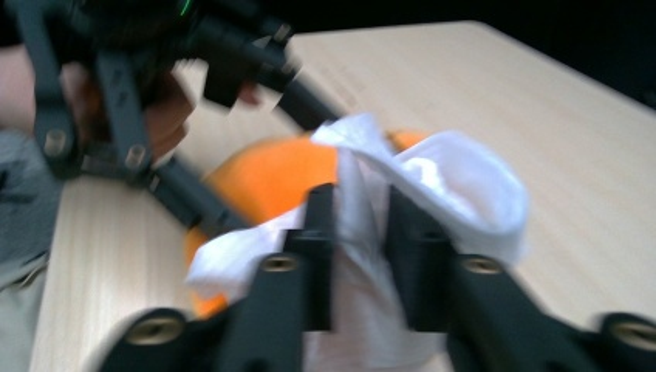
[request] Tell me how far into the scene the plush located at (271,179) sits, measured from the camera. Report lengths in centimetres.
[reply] 11.7
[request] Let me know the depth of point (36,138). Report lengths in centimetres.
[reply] 10.4
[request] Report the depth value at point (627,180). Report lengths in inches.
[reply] 11.7
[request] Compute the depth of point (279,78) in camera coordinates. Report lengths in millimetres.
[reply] 163
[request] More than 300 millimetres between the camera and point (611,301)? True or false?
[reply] false
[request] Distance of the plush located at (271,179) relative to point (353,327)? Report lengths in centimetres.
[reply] 5.6
